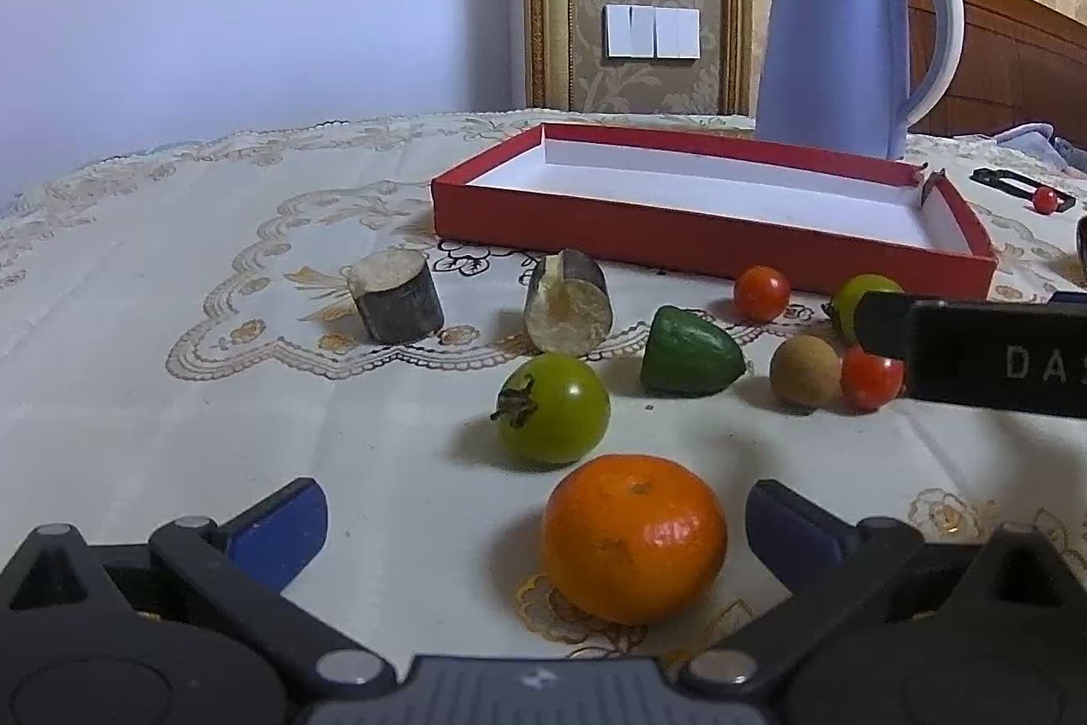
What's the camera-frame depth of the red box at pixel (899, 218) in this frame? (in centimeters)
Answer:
40.0
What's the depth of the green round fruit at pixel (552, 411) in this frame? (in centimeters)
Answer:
18.3
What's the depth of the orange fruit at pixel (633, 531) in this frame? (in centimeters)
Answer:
13.3
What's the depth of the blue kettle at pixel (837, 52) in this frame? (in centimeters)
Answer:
47.4
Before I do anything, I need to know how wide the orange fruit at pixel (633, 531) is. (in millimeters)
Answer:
44
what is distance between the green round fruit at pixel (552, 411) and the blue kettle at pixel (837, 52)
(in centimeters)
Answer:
46.9
